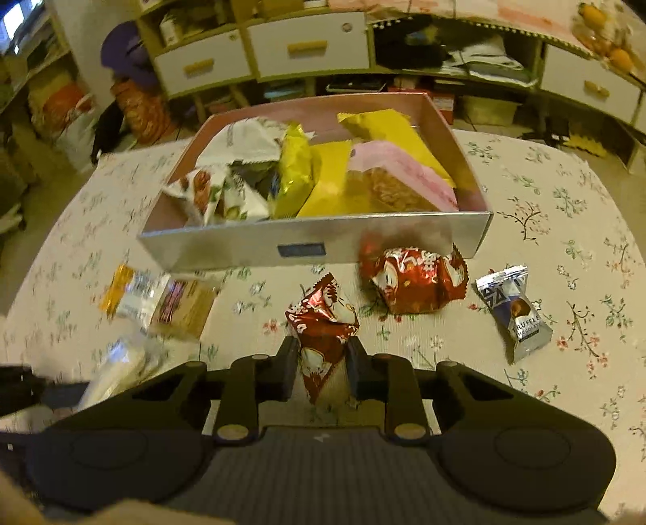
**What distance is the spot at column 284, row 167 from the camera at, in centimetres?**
About 20cm.

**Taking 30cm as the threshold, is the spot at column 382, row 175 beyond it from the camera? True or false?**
false

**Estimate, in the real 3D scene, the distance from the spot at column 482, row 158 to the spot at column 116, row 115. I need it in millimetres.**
They're about 1628mm apart.

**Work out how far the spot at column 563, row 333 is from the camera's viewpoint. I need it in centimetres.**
16cm from the camera.

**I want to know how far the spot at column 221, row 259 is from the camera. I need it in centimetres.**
About 22cm from the camera.

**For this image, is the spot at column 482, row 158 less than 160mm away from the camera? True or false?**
false

